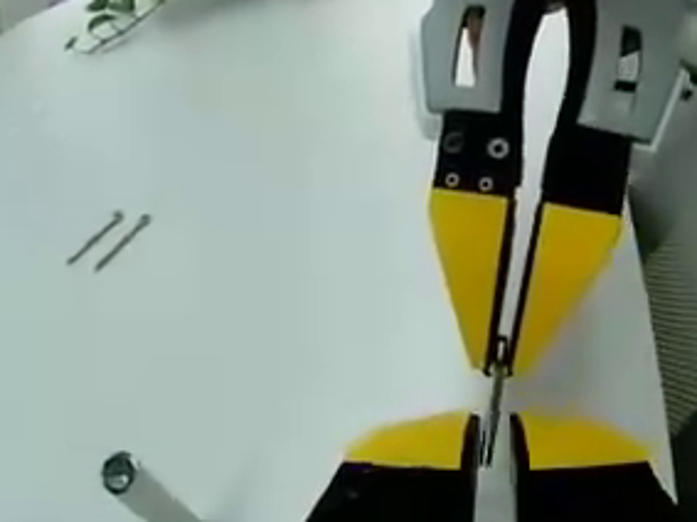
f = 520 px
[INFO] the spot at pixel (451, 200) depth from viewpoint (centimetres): 12.7
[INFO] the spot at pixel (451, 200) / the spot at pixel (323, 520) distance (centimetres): 8.3
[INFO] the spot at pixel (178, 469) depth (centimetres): 19.4
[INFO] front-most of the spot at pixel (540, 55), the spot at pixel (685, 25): spot at pixel (685, 25)
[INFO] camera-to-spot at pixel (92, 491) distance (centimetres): 18.6
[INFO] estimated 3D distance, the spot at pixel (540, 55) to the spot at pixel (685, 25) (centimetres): 41.7
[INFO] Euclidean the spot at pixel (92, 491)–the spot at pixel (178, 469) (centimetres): 4.3
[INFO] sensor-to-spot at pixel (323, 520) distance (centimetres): 7.4
